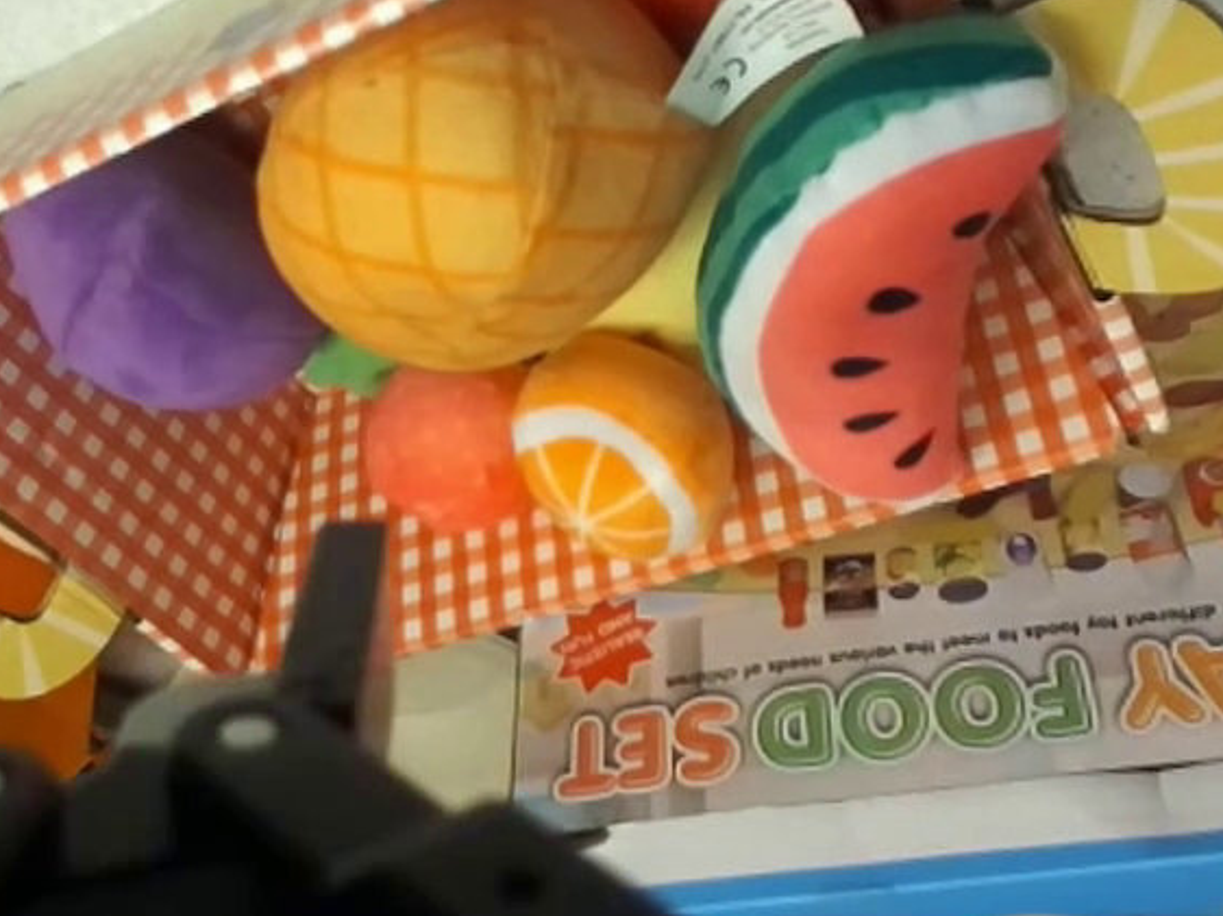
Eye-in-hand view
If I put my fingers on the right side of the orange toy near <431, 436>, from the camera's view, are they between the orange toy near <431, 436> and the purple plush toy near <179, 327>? no
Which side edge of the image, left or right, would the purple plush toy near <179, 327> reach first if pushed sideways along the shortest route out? left
